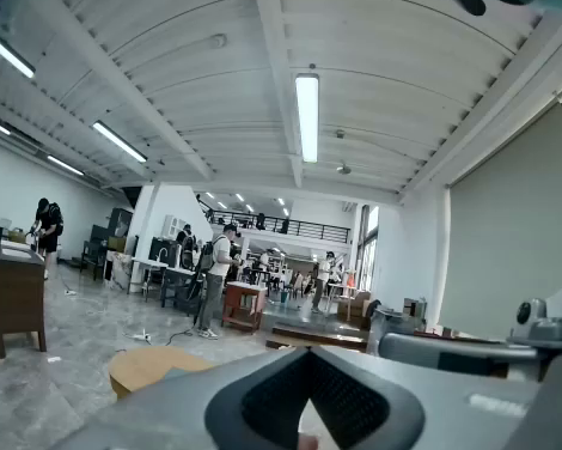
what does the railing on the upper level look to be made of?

Dark metal, it seems

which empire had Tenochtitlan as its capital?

The Aztec Empire

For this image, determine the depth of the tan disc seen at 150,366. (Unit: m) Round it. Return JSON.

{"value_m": 0.7}

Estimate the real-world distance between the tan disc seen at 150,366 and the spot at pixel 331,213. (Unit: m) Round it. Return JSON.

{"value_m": 5.0}

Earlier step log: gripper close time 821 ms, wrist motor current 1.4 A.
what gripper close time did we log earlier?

The logged gripper close time was 821 ms.

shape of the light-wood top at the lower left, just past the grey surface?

Rounded, like a disc

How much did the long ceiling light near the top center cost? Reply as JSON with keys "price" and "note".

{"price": null, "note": "can't tell the price from a photo"}

